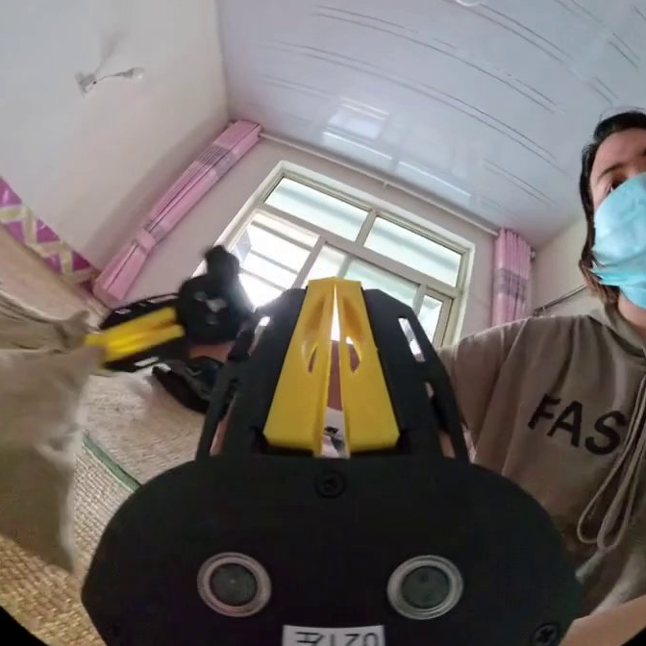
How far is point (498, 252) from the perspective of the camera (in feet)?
7.908

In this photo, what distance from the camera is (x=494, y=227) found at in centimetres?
258.7

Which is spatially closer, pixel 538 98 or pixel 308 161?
pixel 538 98

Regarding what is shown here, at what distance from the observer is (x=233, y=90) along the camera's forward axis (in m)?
2.124

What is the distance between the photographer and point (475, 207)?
8.081 ft

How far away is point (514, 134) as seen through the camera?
1539 millimetres

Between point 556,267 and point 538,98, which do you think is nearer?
point 538,98

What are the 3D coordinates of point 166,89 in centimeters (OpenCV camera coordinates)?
(-139.9, -189.0, 151.2)

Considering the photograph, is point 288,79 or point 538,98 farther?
point 288,79

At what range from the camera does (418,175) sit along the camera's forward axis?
2.423 metres

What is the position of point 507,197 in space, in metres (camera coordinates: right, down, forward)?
(1.893, -1.219, 2.157)

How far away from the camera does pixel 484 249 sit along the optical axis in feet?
8.386

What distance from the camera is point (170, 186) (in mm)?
2272

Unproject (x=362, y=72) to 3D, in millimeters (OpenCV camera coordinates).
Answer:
(308, -2056, 1596)

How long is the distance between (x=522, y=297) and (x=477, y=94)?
76.01 inches

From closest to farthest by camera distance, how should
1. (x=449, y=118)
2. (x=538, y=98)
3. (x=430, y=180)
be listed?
(x=538, y=98), (x=449, y=118), (x=430, y=180)

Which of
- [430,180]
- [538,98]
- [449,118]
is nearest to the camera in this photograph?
[538,98]

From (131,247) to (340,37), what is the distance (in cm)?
246.4

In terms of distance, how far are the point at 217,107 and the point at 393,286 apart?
2702 millimetres

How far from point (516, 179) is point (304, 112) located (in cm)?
224.6

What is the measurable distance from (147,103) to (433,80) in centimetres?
237.0

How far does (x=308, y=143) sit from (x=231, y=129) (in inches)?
35.28

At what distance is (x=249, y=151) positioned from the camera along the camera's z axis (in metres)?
2.547
